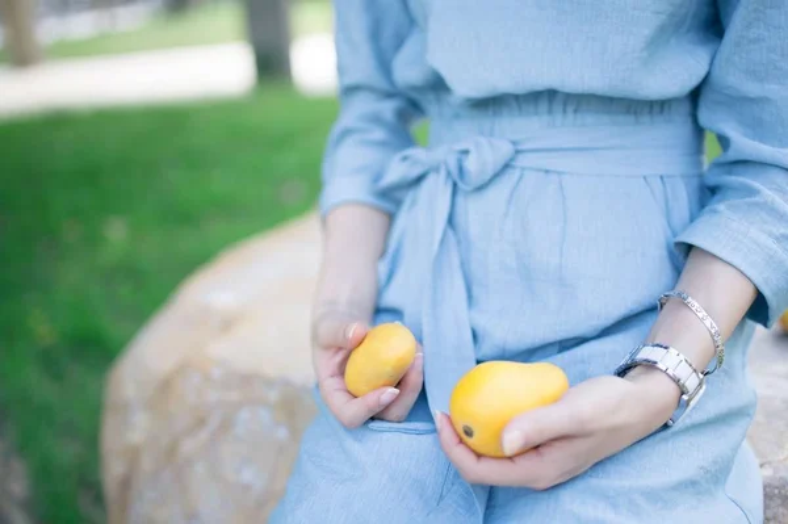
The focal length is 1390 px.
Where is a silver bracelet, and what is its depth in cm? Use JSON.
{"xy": [704, 321], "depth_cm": 98.9}
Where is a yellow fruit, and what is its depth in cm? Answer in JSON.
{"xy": [501, 399], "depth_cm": 93.5}
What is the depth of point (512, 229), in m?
1.084
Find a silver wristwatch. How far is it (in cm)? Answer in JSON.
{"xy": [671, 371], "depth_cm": 96.6}
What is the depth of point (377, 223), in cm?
122.2
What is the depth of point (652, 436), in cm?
98.0
